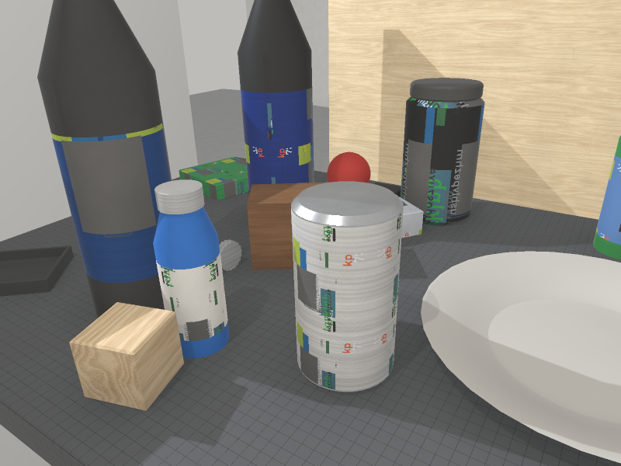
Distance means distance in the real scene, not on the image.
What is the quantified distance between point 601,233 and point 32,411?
50.1 cm

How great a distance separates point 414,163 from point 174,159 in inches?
19.06

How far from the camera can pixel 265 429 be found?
28.1 centimetres

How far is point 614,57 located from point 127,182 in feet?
2.536

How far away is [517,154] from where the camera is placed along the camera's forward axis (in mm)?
883

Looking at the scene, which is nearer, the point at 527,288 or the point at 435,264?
the point at 527,288

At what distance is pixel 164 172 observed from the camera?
1.168 feet

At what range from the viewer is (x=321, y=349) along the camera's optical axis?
0.293 m

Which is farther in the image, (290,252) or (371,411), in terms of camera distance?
(290,252)

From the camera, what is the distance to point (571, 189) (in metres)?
0.854

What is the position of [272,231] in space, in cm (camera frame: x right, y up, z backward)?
(-3.5, 0.1, -44.0)

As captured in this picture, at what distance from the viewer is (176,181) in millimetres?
320

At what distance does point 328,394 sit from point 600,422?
15.7cm

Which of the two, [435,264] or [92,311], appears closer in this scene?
[92,311]

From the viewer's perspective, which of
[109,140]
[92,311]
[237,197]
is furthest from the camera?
[237,197]

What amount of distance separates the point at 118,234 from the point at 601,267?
390mm

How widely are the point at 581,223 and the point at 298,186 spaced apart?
32.5cm

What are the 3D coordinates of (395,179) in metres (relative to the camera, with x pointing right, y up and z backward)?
(0.184, 0.117, -1.039)

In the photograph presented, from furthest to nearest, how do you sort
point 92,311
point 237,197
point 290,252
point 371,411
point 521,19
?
1. point 521,19
2. point 237,197
3. point 290,252
4. point 92,311
5. point 371,411

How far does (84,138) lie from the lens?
1.031ft

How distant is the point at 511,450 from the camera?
0.865 feet

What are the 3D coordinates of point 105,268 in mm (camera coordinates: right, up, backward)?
(-152, -26, -355)

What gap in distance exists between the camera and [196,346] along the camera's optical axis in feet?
1.104
